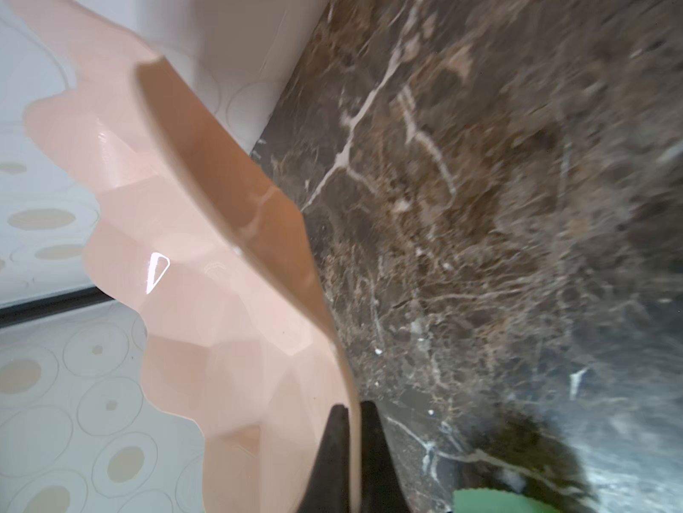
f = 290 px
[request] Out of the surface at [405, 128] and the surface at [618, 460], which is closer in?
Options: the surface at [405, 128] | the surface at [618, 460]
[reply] the surface at [618, 460]
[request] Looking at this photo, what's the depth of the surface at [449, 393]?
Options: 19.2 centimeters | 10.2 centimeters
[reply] 19.2 centimeters
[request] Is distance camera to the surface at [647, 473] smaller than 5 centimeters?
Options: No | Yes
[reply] No
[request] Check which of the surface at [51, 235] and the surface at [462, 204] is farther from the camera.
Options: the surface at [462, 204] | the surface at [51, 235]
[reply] the surface at [51, 235]
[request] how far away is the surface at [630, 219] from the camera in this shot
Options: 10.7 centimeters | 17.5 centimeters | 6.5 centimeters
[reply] 10.7 centimeters
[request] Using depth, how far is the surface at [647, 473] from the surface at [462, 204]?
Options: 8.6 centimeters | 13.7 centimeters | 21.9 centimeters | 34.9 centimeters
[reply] 13.7 centimeters
